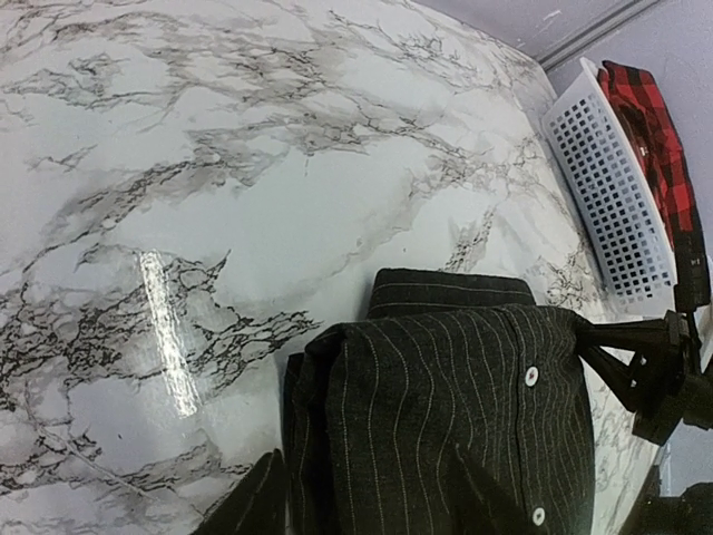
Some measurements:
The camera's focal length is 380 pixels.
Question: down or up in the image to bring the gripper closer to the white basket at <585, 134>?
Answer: up

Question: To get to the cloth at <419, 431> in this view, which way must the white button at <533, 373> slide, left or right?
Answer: left

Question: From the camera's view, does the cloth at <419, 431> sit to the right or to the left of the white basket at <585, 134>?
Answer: left

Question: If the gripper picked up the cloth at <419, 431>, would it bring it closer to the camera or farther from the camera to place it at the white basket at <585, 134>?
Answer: farther

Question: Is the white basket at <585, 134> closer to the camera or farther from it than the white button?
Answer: farther

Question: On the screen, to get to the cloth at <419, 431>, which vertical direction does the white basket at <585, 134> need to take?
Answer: down

